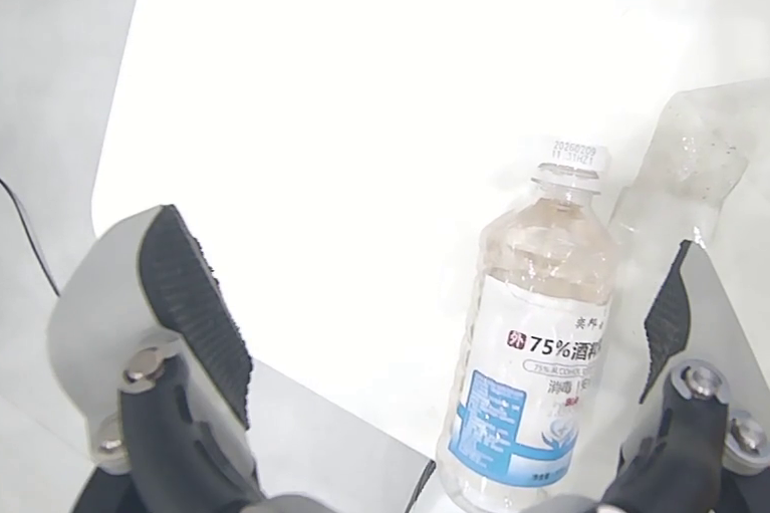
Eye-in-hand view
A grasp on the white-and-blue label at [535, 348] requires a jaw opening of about 51 mm.
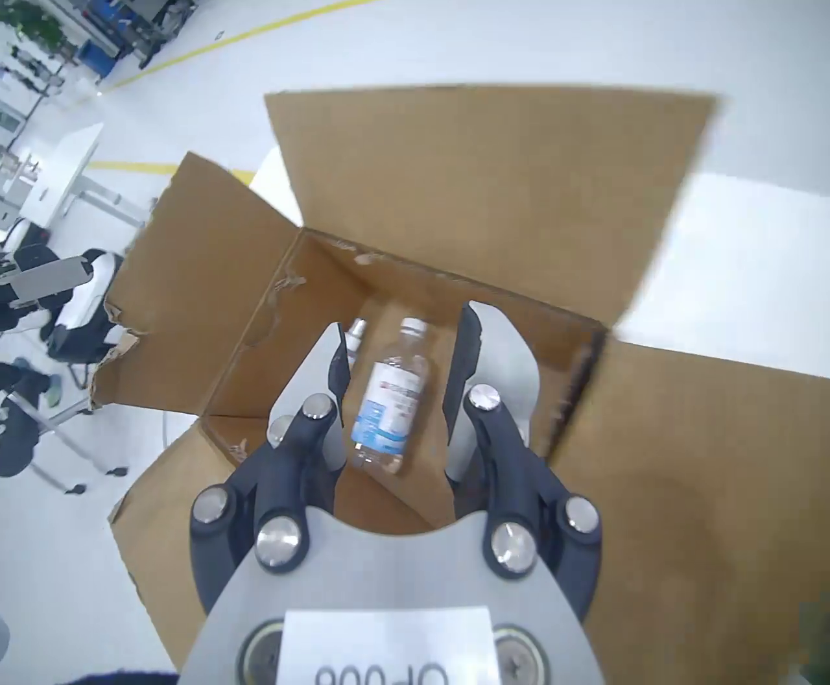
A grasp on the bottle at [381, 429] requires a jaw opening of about 61 mm.
